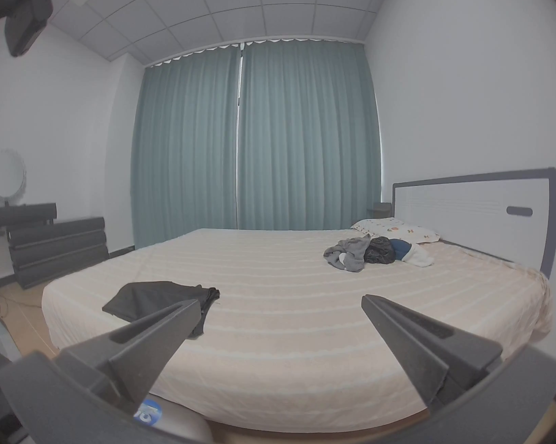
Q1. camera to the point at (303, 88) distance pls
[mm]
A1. 1754 millimetres

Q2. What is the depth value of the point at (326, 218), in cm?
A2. 197.4 centimetres

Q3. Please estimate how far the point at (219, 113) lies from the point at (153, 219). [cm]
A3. 163.4 centimetres

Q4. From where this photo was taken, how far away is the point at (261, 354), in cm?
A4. 30.5 centimetres

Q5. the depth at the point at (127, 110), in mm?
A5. 1704 millimetres

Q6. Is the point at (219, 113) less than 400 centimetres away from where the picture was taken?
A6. Yes

